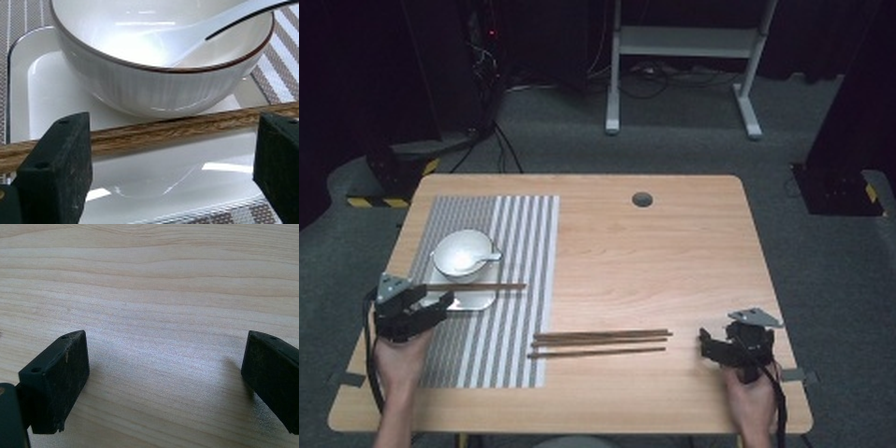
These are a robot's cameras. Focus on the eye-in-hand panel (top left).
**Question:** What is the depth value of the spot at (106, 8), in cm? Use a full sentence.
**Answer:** Measured from the camera, the spot at (106, 8) is 19.9 cm away.

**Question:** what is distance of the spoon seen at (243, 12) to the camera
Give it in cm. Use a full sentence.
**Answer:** In this image, the depth of the spoon seen at (243, 12) is roughly 17.1 cm.

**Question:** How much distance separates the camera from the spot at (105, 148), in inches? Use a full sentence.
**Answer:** In this image, the depth of the spot at (105, 148) is roughly 6.2 in.

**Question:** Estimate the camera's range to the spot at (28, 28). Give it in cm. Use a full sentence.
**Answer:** Along the camera's viewing axis, the spot at (28, 28) is 24.8 cm out.

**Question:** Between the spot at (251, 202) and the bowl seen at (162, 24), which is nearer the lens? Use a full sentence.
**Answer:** For the bowl seen at (162, 24) versus the spot at (251, 202), closer to the camera is the spot at (251, 202).

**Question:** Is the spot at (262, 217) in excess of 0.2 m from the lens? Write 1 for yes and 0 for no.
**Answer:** 0

